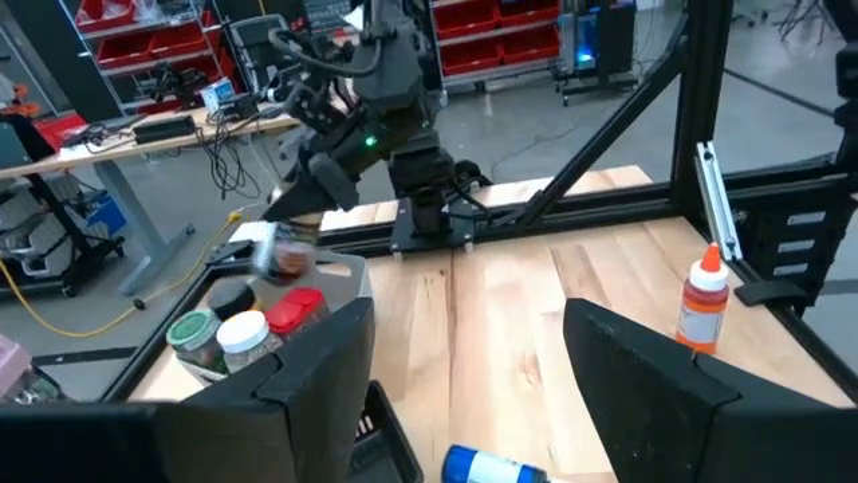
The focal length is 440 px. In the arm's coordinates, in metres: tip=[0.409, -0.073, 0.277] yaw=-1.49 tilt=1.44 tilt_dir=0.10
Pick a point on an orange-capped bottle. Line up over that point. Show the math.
Orange-capped bottle: pixel (704, 290)
Going straight down, the gripper lands: below the picture
Gap right in the picture ≈ 0.199 m
Gap up in the picture ≈ 0.224 m
Picture right, in the arm's axes = (cos(yaw), sin(yaw)) = (cos(-1.49), sin(-1.49)) = (0.081, -0.997)
Picture up, in the arm's axes = (-sin(yaw), cos(yaw)) = (0.997, 0.081)
Move = gap right × picture right + gap up × picture up = 0.199 × (0.081, -0.997) + 0.224 × (0.997, 0.081) = (0.239, -0.180) m
New position = tip + move = (0.409, -0.073) + (0.239, -0.180) = (0.648, -0.253) m
Distance to move = √(0.239² + (-0.180)²) = 0.299 m
Lined up before the move (within 0.02 m)? 0.299 ≥ 0.02, so no
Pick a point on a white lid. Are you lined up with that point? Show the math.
White lid: pixel (243, 333)
Going straight down, the gripper lands: below the picture
Gap right in the picture ≈ -0.210 m
Gap up in the picture ≈ 0.222 m
Picture right, in the arm's axes = (cos(yaw), sin(yaw)) = (cos(-1.49), sin(-1.49)) = (0.081, -0.997)
Picture up, in the arm's axes = (-sin(yaw), cos(yaw)) = (0.997, 0.081)
Move = gap right × picture right + gap up × picture up = -0.210 × (0.081, -0.997) + 0.222 × (0.997, 0.081) = (0.204, 0.227) m
New position = tip + move = (0.409, -0.073) + (0.204, 0.227) = (0.613, 0.154) m
Distance to move = √(0.204² + 0.227²) = 0.305 m
Lined up (within 0.02 m)? 0.305 ≥ 0.02, so no
